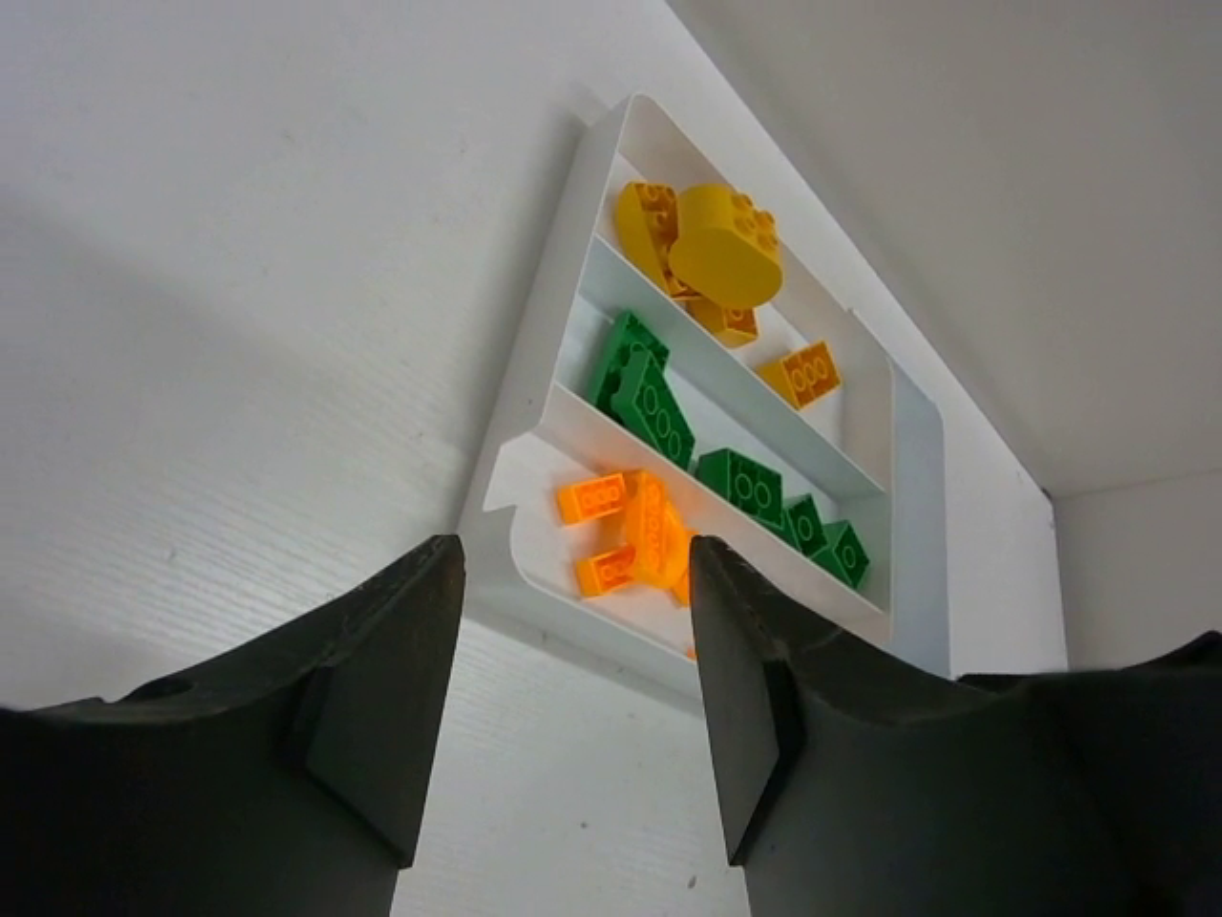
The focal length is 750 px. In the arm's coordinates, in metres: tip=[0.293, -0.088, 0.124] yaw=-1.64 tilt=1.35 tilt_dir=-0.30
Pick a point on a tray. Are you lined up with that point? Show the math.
Tray: pixel (526, 411)
Where the gripper would land, going straight down: (320, 624)
Gap right in the picture ≈ 0.055 m
Gap up in the picture ≈ 0.080 m
Picture right, in the arm's axes = (cos(yaw), sin(yaw)) = (cos(-1.64), sin(-1.64)) = (-0.069, -0.998)
Picture up, in the arm's axes = (-sin(yaw), cos(yaw)) = (0.998, -0.069)
Move = gap right × picture right + gap up × picture up = 0.055 × (-0.069, -0.998) + 0.080 × (0.998, -0.069) = (0.076, -0.060) m
New position = tip + move = (0.293, -0.088) + (0.076, -0.060) = (0.369, -0.148) m
Length of the move = √(0.076² + (-0.060)²) = 0.097 m
Lined up (within 0.02 m)? 0.097 ≥ 0.02, so no
